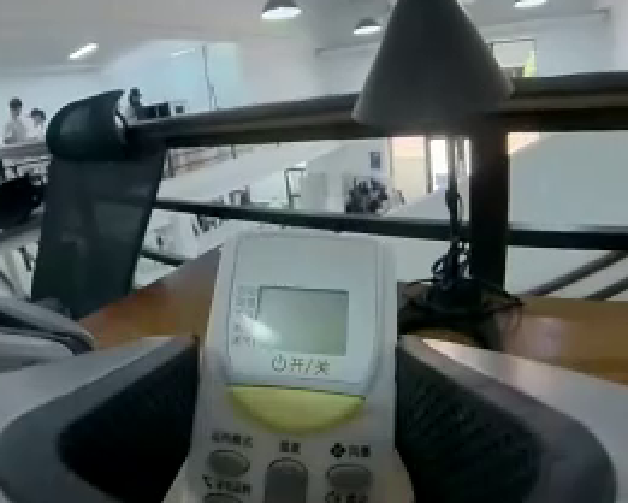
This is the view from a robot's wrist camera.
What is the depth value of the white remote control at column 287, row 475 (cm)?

8.6 cm.

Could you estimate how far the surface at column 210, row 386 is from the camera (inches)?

3.7 in.

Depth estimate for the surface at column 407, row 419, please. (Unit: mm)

92 mm.

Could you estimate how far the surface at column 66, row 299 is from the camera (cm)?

82.7 cm.

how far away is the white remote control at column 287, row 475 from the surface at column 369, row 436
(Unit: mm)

22 mm.

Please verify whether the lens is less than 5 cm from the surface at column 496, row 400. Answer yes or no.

No.

